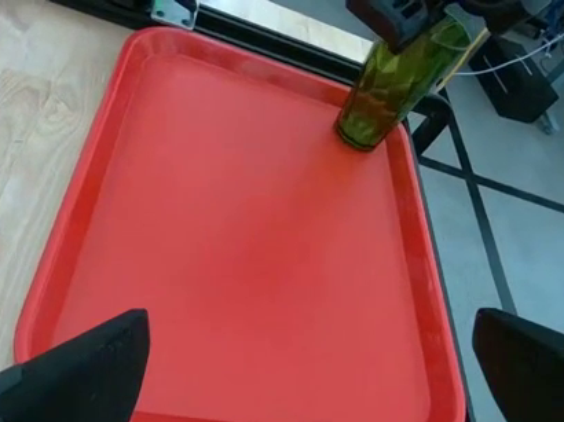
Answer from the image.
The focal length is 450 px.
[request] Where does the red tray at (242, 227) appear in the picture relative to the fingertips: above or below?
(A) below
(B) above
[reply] B
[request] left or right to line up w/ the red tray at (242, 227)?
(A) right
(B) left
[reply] B
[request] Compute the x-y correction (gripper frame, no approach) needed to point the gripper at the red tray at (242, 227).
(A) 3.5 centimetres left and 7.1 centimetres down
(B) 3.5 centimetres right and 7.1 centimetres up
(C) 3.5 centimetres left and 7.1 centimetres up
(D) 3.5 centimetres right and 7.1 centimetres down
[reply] A
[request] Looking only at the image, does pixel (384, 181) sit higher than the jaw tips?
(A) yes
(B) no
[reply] A
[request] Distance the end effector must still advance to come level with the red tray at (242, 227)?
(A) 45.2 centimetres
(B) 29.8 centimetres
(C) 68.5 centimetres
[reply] B
